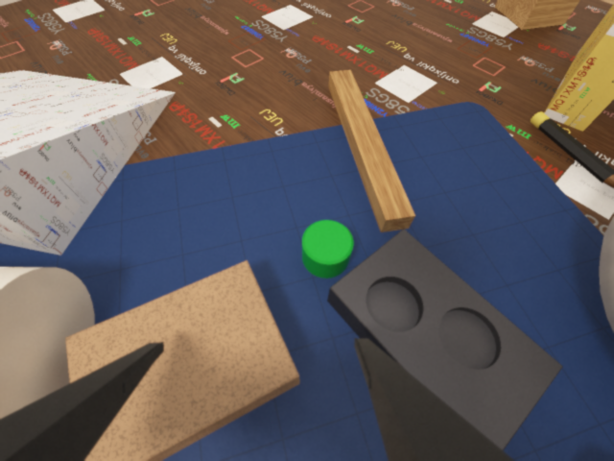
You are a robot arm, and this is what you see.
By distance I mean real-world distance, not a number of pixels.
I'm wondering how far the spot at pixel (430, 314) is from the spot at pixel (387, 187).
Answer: 8.9 cm
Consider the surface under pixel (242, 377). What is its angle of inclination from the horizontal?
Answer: 0 deg
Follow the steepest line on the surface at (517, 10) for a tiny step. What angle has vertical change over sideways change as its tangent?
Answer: 90 deg
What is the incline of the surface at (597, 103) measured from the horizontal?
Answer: 90 deg
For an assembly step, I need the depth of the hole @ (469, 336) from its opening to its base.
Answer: 0.5 cm
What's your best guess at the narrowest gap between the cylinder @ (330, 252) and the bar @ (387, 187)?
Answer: 2.7 cm
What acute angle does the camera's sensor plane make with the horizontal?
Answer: 32 deg
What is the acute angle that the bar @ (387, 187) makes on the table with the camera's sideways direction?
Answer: 80 deg
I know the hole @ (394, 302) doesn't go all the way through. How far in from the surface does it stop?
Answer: 0.8 cm
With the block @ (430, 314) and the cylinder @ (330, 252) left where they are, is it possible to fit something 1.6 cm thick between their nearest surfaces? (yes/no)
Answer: no
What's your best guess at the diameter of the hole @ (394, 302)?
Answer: 3.0 cm
